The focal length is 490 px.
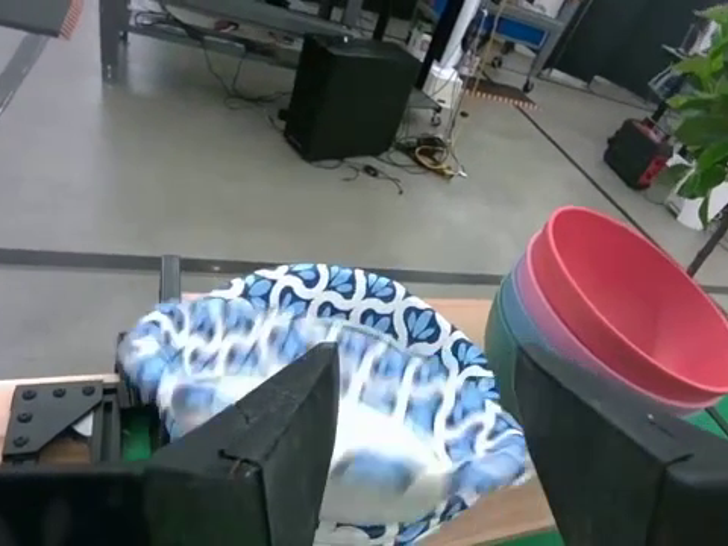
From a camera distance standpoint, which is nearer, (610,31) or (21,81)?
(21,81)

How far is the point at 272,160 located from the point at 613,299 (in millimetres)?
2244

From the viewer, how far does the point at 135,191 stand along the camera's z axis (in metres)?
1.962

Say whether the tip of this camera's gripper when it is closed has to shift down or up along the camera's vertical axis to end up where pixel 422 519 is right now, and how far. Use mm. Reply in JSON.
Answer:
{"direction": "down", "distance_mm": 84}

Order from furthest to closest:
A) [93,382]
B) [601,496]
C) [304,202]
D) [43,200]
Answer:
1. [304,202]
2. [43,200]
3. [93,382]
4. [601,496]

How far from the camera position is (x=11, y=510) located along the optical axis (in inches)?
1.44

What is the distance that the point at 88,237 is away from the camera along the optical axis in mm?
1714

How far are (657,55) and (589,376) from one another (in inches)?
236.61

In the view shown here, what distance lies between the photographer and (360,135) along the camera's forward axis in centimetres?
264.0

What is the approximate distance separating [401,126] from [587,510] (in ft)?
10.724

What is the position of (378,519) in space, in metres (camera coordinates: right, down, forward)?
(0.006, 0.102, 0.202)

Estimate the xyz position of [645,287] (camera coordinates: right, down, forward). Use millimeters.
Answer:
(210, 11, 356)

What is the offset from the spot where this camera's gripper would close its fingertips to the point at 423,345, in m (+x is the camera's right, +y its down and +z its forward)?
(0.025, 0.027, 0.211)

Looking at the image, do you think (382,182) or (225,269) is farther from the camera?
(382,182)

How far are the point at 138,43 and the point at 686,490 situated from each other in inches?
136.46

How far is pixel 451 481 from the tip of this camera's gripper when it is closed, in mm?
108

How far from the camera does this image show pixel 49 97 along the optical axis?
88.57 inches

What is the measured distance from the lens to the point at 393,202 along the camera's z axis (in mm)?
2509

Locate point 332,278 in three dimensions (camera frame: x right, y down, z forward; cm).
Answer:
(-2.0, 0.4, 32.9)

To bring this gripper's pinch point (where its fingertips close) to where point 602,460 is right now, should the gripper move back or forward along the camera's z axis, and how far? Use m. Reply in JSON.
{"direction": "back", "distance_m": 0.039}

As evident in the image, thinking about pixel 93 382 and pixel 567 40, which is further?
pixel 567 40

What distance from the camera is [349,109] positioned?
246.1 centimetres

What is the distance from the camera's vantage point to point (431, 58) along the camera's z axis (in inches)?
139.85

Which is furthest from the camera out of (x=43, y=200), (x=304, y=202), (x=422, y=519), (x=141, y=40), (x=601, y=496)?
(x=141, y=40)

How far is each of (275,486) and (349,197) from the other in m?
2.383

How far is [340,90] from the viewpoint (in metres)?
2.341

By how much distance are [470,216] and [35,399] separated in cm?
246.6
